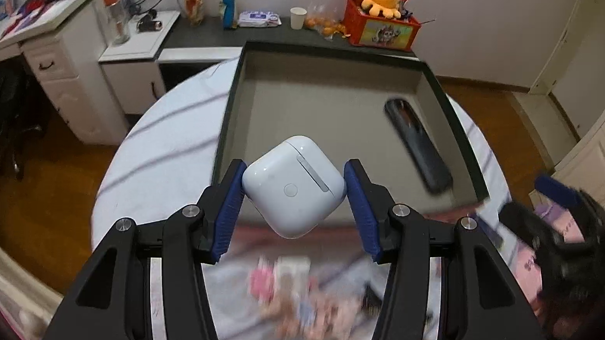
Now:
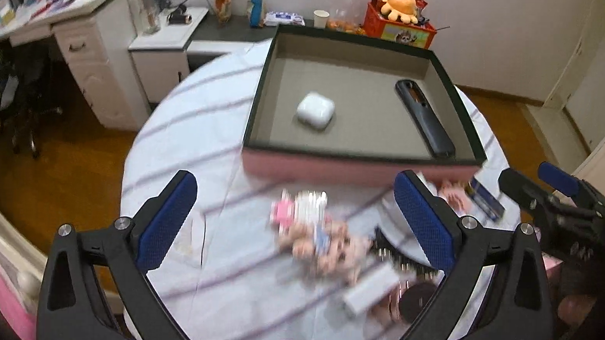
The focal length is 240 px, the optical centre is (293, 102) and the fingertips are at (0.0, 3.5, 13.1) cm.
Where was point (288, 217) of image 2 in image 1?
[267, 289]
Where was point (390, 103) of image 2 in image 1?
[379, 130]
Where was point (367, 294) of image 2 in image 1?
out of view
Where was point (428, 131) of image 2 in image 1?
[422, 161]
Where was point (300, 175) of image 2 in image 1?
[278, 238]
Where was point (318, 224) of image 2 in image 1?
[301, 296]
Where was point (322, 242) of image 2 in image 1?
[307, 317]
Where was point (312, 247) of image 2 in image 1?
[296, 325]
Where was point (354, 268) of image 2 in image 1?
[343, 334]
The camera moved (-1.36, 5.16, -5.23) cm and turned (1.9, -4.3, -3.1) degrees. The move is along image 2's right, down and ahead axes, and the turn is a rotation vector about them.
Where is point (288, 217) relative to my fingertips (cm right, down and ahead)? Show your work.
Same point in image 1: (267, 289)
Lens distortion: too large to triangulate
Depth ≈ 19.9 cm
Right of the camera ≈ -0.4 cm
Down from the camera ≈ 10.3 cm
From the fingertips = (right, down, depth) - fingertips = (-0.4, 10.3, 19.9) - (0.0, 3.5, 13.1) = (-0.4, 6.8, 6.8) cm
Between the fingers? no
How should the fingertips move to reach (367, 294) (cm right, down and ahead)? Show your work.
Same point in image 1: out of view, so can't triangulate
Depth ≈ 13.7 cm
Right of the camera ≈ 5.9 cm
Down from the camera ≈ 15.2 cm
From the fingertips = (right, down, depth) - fingertips = (5.9, 15.2, 13.7) - (0.0, 3.5, 13.1) = (5.9, 11.7, 0.6) cm
Between the fingers? no
